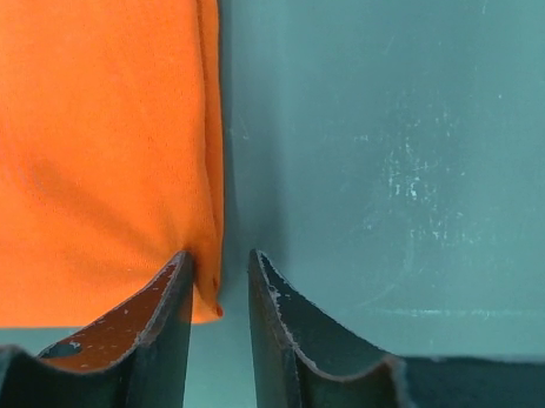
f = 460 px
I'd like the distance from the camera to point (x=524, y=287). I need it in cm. 15.1 cm
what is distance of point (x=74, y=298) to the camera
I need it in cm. 14.6 cm
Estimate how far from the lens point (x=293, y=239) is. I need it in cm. 15.0 cm
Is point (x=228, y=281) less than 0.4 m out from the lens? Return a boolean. true
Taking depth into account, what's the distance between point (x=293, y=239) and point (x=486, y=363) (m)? 0.115 m
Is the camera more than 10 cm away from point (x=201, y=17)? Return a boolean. true
